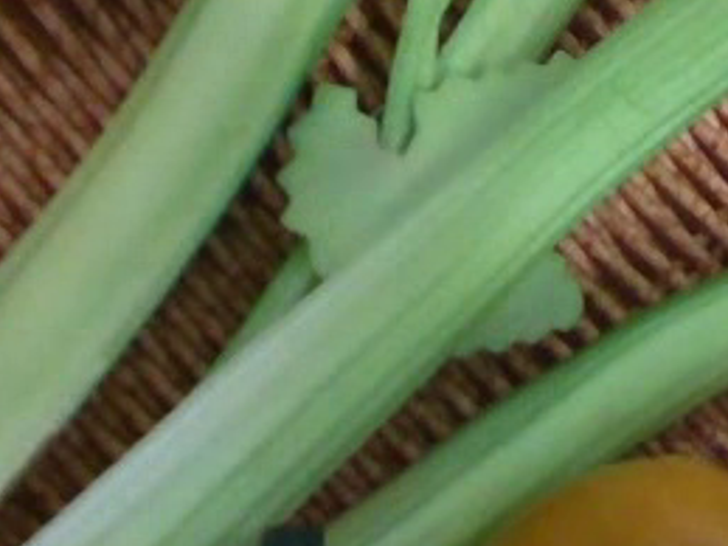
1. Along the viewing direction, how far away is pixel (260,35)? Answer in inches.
8.6in
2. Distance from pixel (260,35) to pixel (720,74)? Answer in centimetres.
5.9cm
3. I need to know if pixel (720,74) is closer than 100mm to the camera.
no
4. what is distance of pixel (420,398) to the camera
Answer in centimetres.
23.2cm
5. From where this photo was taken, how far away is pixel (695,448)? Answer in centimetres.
24.2cm
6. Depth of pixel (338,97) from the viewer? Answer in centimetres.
22.5cm
